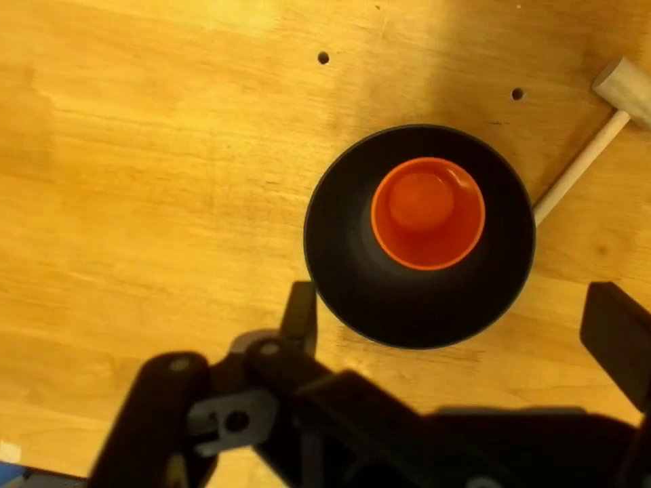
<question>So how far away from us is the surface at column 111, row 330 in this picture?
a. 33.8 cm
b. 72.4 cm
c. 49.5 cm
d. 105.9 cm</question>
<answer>c. 49.5 cm</answer>
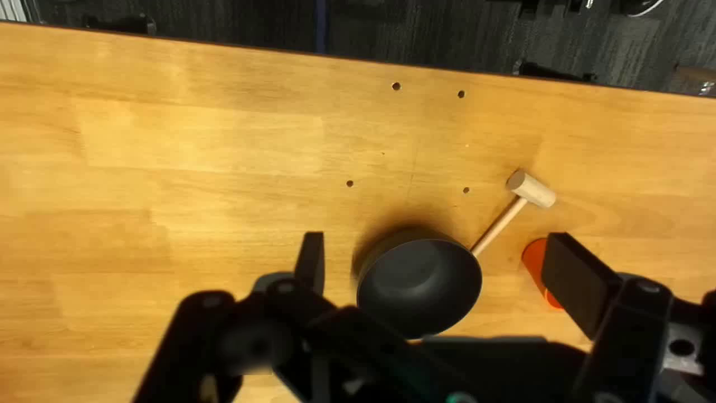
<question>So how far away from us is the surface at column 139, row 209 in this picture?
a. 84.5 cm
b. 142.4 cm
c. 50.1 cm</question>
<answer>c. 50.1 cm</answer>
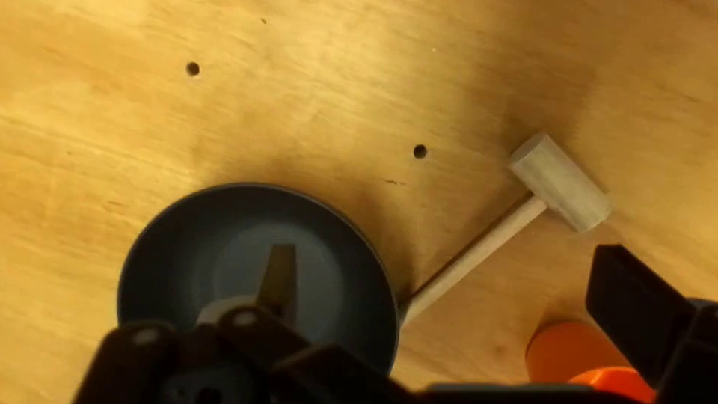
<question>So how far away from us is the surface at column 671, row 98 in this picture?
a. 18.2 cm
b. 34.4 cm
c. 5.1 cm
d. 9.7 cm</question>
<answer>b. 34.4 cm</answer>
